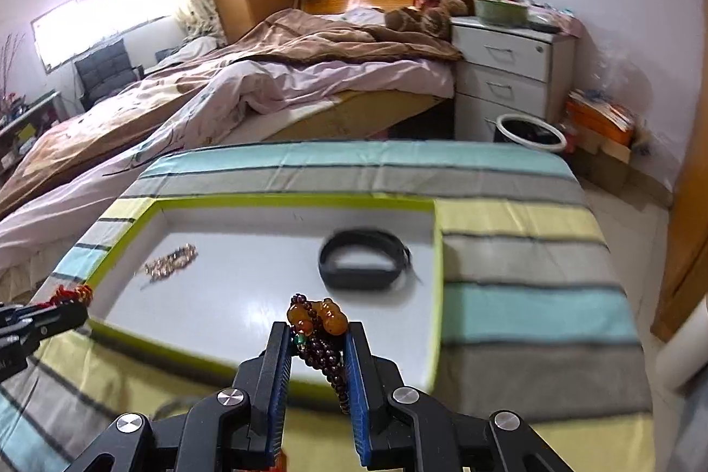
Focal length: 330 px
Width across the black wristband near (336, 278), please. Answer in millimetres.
67mm.
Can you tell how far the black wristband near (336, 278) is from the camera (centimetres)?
23cm.
